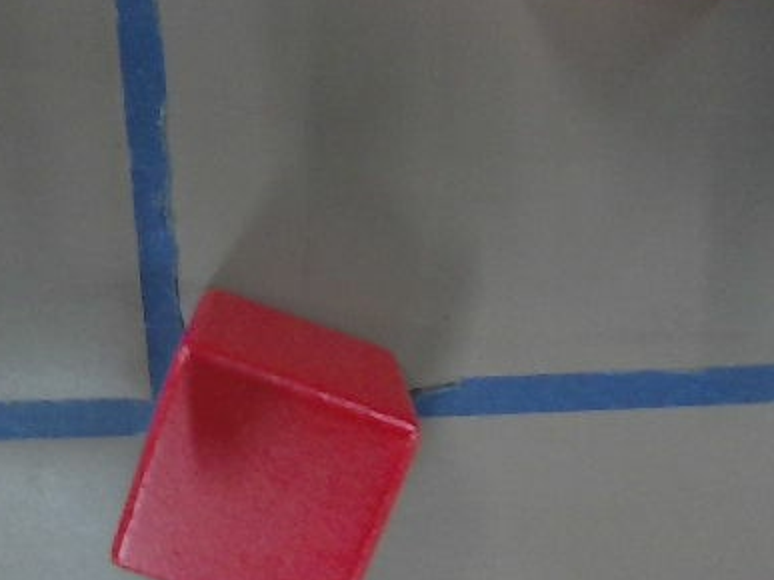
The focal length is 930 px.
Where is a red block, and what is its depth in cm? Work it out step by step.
Pixel: (283, 441)
Edges: (154, 422), (391, 507)
Size in pixels = √((391 − 154)² + (507 − 422)²) = 252 px
True size ≈ 4.9 cm
Distance = focal length × true size / size in pixels = 930 × 4.9 / 252 = 18.1 cm
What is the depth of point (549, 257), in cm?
21.9
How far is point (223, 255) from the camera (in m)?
0.220
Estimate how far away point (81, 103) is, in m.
0.212
